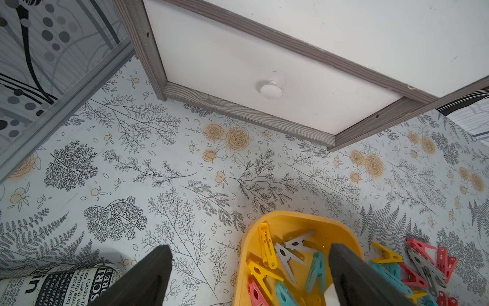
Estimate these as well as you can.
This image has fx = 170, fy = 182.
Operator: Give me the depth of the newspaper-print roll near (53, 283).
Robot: 17.6 cm
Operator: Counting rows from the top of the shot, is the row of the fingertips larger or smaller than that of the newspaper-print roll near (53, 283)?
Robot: smaller
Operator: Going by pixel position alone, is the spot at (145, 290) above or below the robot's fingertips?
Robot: below
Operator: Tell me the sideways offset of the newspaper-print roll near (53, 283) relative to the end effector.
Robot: 19.9 cm left
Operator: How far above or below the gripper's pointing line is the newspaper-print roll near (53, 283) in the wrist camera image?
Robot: 10.2 cm down
